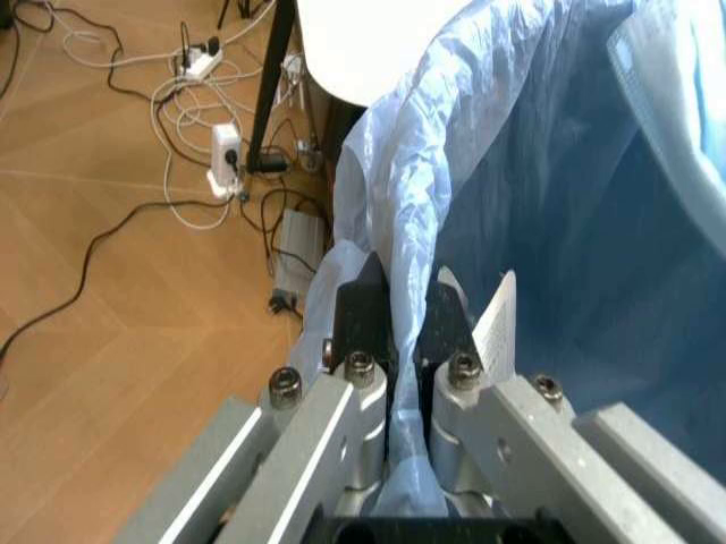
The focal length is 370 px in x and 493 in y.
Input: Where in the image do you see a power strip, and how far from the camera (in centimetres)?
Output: (225, 154), 108cm
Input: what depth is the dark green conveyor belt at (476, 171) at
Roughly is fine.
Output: The camera can't see the dark green conveyor belt from here.
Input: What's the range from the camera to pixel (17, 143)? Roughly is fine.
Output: I'd estimate 101cm.
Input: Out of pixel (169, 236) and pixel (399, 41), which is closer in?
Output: That's pixel (399, 41).
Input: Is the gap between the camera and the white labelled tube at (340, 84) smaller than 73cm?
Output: I can't find the white labelled tube in this picture.
